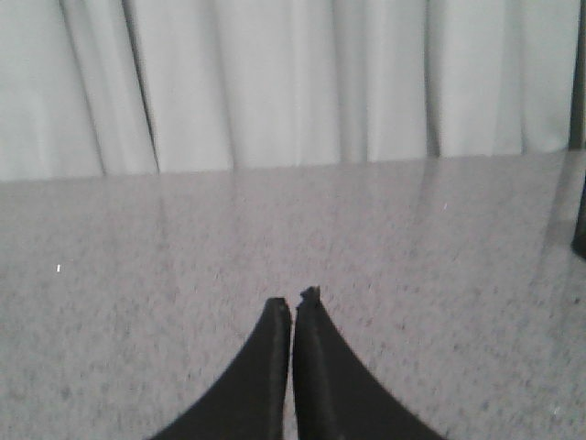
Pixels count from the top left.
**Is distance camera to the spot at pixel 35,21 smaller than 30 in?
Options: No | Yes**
Yes

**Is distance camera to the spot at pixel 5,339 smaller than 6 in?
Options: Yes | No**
No

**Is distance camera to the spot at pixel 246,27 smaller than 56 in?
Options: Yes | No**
Yes

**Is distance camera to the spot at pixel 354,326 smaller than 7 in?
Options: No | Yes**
No

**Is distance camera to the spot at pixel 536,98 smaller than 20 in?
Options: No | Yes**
No

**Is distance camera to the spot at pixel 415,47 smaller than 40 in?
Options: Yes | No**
Yes

